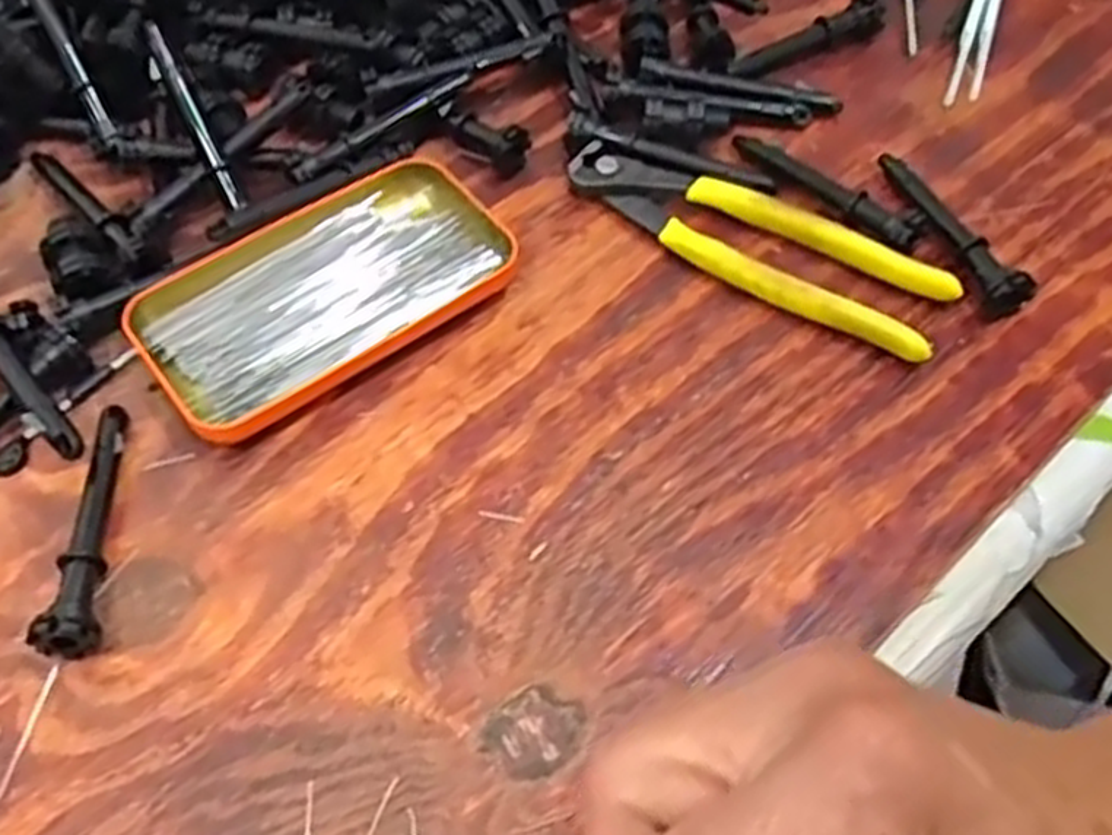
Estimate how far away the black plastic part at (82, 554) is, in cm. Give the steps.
Opposite edges: (126, 412), (45, 655)
Physical size parallel to the image plane: about 8.7 cm
Size in the image = sqrt((126 - 45)^2 + (655 - 412)^2) = 256 px
Focal length: about 1070 px
Distance = focal length * physical size / size in the image = 1070 * 8.7 / 256 = 36.4 cm
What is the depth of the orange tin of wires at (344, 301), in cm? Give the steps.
Opposite edges: (159, 385), (480, 200)
Physical size parallel to the image plane: about 14.5 cm
Size in the image = sqrt((480 - 159)^2 + (385 - 200)^2) = 370 px
Distance = focal length * physical size / size in the image = 1070 * 14.5 / 370 = 41.9 cm
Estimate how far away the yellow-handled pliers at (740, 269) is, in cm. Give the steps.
Opposite edges: (581, 150), (931, 346)
Physical size parallel to the image plane: about 16.6 cm
Size in the image = sqrt((931 - 581)^2 + (346 - 150)^2) = 401 px
Distance = focal length * physical size / size in the image = 1070 * 16.6 / 401 = 44.3 cm
